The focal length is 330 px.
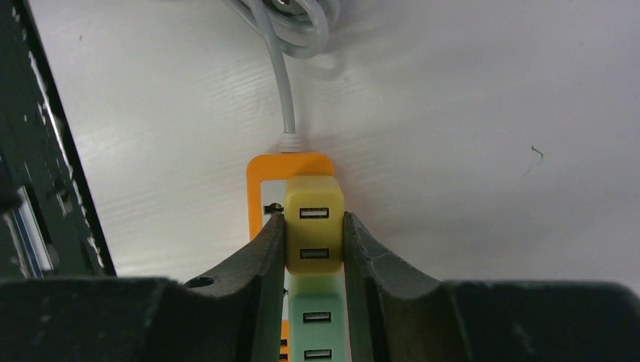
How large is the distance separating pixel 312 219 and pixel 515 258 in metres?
0.14

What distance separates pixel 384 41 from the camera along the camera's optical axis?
196 mm

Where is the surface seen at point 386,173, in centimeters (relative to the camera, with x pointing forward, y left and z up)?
(20.6, -4.3, 0.6)

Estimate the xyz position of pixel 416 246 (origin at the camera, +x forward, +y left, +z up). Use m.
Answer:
(0.208, -0.062, -0.041)

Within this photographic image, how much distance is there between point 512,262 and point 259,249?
0.17 m

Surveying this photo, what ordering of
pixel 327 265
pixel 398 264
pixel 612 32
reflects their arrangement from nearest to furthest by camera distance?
pixel 398 264 < pixel 327 265 < pixel 612 32

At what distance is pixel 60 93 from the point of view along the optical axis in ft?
0.79

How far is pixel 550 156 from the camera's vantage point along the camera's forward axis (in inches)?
7.38

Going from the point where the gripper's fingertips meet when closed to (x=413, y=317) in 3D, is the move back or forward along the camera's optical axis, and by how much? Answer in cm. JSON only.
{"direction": "back", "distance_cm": 10.4}

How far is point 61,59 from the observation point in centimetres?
23.8

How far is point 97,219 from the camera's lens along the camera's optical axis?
0.25 metres

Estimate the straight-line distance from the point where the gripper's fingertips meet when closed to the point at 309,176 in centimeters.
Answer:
2.6

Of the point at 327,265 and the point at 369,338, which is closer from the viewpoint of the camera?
the point at 369,338

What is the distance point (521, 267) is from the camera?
0.649ft

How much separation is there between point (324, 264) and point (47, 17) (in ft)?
0.89

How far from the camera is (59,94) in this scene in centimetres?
24.2

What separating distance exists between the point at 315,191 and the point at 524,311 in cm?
10.7

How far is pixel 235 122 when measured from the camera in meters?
0.22

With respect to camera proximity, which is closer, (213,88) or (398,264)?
(398,264)

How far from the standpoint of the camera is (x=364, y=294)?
73 mm

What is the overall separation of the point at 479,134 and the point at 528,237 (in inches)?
2.72

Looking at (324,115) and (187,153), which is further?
(187,153)

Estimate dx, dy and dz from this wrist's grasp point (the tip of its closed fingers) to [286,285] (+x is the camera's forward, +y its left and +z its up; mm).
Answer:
(3, 13, -32)

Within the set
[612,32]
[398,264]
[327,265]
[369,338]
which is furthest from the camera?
[612,32]

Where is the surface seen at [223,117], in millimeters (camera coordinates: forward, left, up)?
(220, 64, 44)

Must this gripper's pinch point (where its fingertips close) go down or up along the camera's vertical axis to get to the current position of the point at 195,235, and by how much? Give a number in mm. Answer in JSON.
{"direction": "down", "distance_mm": 22}

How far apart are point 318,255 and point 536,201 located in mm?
141
